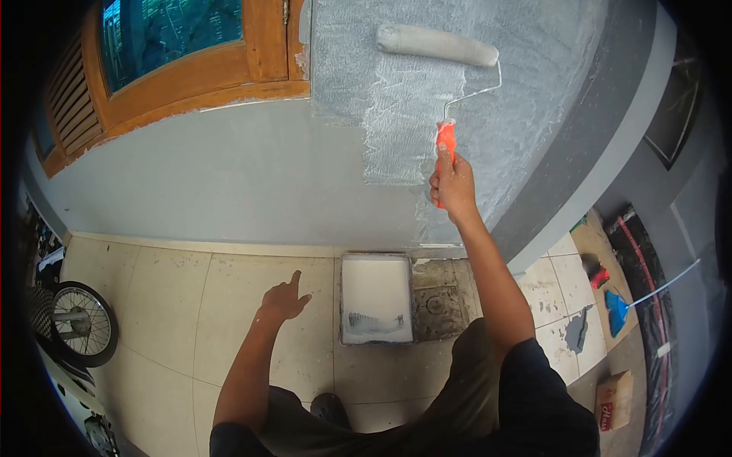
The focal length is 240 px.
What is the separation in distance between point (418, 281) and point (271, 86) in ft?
2.85

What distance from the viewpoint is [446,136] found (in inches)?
14.61

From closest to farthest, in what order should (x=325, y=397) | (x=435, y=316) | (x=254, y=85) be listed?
(x=254, y=85), (x=325, y=397), (x=435, y=316)

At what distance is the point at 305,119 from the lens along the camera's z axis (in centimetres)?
48.0

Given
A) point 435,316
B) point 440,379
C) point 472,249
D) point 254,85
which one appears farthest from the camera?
point 435,316

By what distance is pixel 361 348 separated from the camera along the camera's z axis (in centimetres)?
74.6

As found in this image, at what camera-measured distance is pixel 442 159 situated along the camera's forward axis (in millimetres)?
363

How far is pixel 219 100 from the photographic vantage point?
1.308 ft

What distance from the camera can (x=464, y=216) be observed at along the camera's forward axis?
0.34 m

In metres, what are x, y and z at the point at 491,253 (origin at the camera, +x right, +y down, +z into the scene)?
(0.181, 0.043, 0.336)

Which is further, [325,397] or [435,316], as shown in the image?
[435,316]

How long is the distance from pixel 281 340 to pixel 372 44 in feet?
3.10

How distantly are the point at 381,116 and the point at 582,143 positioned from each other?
1.785 ft

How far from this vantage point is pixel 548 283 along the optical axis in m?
1.06

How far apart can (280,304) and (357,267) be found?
49.9 centimetres

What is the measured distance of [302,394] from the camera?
0.63 meters

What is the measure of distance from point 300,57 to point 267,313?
50.7cm

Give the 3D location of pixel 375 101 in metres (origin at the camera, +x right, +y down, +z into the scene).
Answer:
(-0.002, -0.272, 0.458)

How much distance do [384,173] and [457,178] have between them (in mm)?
312

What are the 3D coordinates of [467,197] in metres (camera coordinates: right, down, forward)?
(0.143, -0.045, 0.347)

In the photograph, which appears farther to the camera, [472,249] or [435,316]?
[435,316]

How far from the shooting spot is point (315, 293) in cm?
86.9

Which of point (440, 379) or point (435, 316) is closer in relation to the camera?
point (440, 379)
